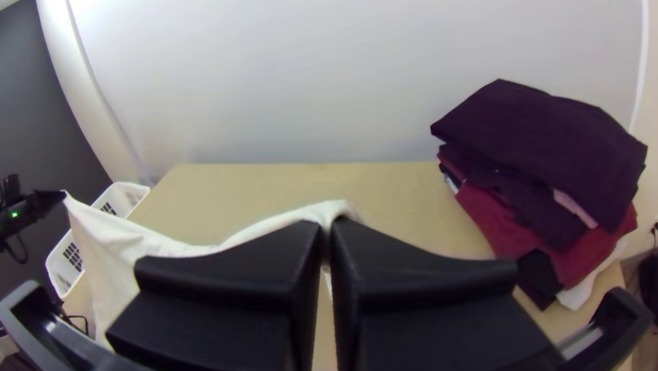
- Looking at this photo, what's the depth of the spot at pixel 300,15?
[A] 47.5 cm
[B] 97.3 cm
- A
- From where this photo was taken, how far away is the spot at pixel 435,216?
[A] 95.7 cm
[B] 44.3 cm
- B
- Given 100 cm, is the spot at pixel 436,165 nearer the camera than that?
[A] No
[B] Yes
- B
